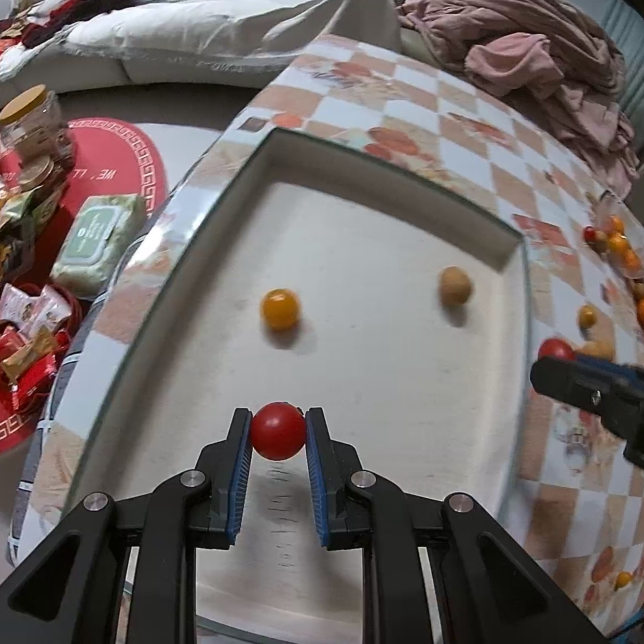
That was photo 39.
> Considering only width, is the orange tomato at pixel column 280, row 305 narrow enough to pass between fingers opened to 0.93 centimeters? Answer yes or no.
no
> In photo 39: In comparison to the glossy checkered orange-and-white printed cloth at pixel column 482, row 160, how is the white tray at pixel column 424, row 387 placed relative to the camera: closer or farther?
closer
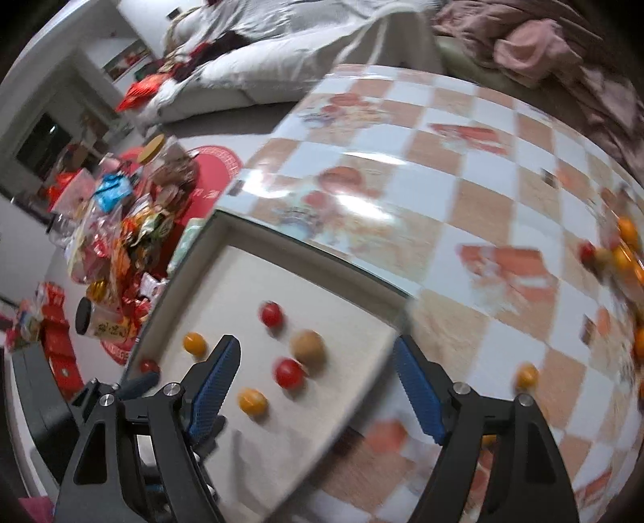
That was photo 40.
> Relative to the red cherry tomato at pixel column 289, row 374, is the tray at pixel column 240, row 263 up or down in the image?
up
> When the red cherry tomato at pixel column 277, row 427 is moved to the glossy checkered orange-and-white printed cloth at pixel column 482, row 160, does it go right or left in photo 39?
right
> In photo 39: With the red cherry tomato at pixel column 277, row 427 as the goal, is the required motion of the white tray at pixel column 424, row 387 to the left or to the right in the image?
left
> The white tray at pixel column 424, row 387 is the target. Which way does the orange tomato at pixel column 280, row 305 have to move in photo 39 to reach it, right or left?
right
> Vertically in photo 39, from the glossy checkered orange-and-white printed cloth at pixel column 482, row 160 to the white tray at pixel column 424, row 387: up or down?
down
